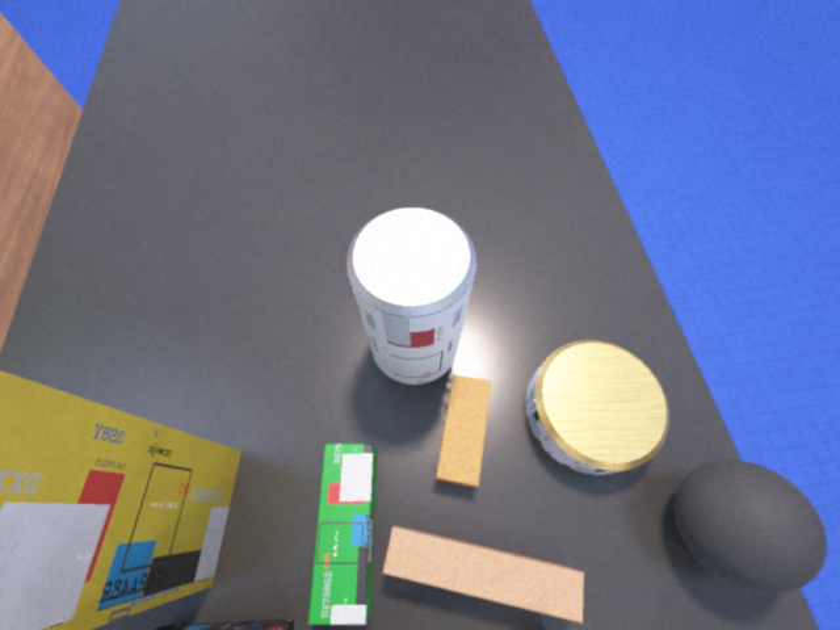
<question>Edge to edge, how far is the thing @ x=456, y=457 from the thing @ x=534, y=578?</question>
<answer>3.1 centimeters</answer>
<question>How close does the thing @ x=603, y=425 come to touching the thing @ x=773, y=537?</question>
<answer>2.0 centimeters</answer>
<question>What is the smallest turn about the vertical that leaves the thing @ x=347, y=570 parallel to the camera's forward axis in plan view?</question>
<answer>0°</answer>
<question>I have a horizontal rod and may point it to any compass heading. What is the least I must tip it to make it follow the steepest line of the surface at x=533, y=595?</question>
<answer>0°</answer>
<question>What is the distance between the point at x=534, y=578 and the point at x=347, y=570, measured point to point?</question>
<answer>10.2 centimeters</answer>
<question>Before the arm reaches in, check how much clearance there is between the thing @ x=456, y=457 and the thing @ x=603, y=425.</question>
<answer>2.7 centimeters</answer>
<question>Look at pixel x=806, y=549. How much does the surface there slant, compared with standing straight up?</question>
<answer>68°</answer>
